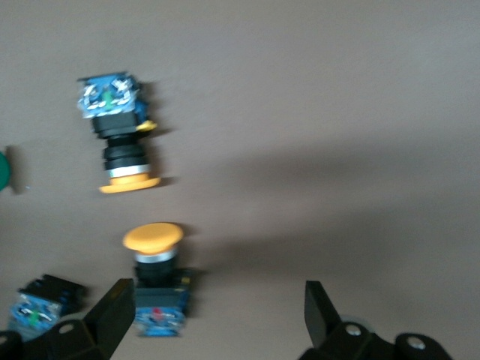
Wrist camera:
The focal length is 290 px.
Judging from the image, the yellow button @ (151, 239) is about 40 mm long.
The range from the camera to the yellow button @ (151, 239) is 202 mm.
